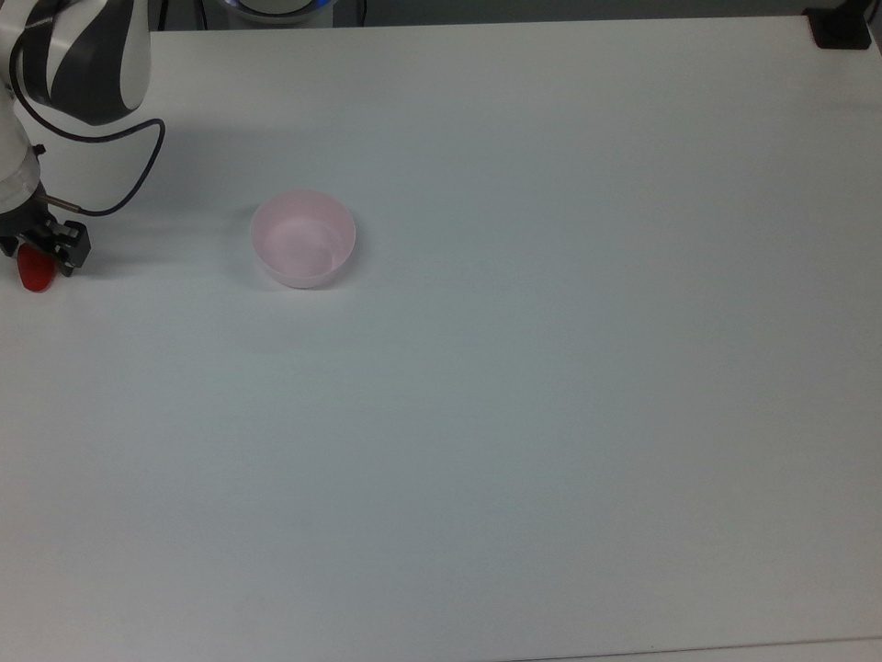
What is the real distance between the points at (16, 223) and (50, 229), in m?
0.05
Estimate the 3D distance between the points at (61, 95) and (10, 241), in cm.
29.4
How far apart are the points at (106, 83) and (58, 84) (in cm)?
4.0
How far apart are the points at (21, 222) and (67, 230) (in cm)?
5.6
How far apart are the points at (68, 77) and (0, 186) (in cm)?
12.1
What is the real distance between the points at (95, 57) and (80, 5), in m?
0.05
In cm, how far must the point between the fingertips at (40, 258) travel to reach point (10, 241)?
3.7
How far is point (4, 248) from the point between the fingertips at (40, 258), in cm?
4.1
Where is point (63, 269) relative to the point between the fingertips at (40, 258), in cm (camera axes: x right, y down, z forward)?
3.4, 1.4, -2.4
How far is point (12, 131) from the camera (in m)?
0.69
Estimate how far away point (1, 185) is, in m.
0.72
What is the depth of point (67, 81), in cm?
67.1
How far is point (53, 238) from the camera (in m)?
0.87
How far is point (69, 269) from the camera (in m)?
0.92
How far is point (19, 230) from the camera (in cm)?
80.1
